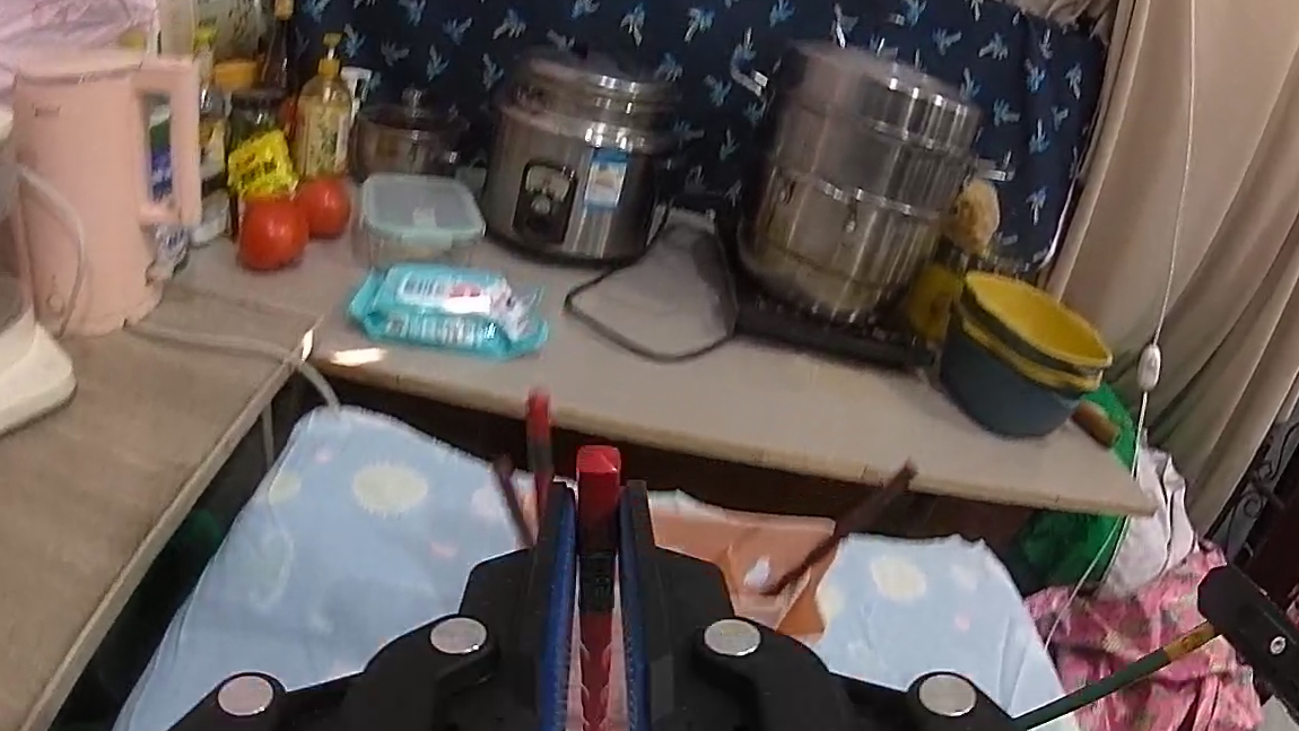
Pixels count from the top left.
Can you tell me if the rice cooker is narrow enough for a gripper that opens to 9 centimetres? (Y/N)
N

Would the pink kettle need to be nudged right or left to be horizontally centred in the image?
right

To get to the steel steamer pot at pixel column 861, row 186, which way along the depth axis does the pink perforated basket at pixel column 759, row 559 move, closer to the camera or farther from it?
farther

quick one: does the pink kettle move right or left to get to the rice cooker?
right

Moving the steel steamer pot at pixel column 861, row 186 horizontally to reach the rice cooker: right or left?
left

